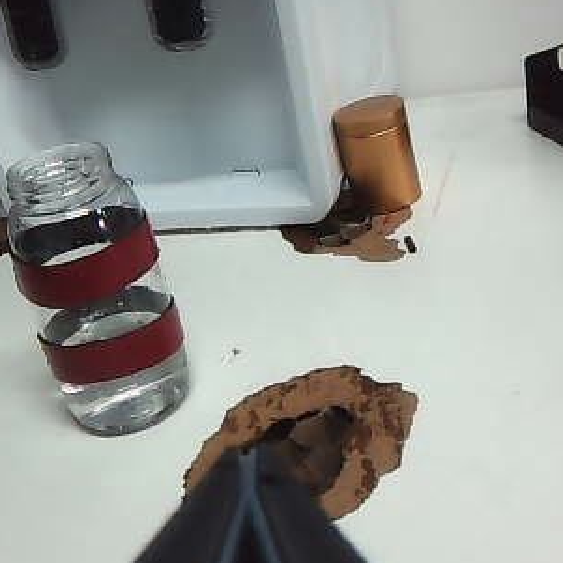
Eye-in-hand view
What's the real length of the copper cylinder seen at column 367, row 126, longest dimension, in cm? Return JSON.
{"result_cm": 7.4}
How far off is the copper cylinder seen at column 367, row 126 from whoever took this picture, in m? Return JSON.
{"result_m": 0.531}
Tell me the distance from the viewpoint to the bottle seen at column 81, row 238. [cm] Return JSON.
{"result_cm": 36.0}
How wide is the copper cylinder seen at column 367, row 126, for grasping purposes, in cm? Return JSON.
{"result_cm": 4.3}
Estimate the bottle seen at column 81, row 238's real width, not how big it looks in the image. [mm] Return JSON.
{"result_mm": 55}
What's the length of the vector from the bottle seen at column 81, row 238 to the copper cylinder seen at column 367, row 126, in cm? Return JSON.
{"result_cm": 23.7}
